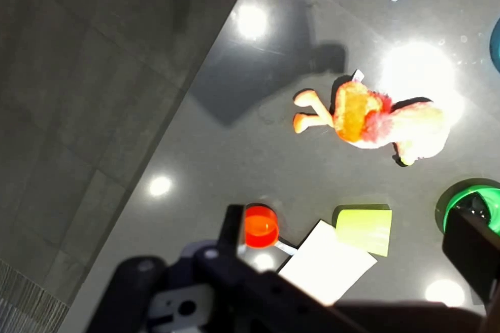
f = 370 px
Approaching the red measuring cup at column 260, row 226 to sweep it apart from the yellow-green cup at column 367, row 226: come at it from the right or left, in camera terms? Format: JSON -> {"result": "right"}
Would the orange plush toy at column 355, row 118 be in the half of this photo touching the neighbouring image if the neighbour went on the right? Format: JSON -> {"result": "yes"}
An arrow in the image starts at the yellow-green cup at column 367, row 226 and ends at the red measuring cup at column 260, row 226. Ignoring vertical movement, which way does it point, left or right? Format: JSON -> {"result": "left"}
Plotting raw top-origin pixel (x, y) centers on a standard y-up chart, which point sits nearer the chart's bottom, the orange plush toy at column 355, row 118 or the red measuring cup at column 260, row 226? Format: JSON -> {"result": "the orange plush toy"}
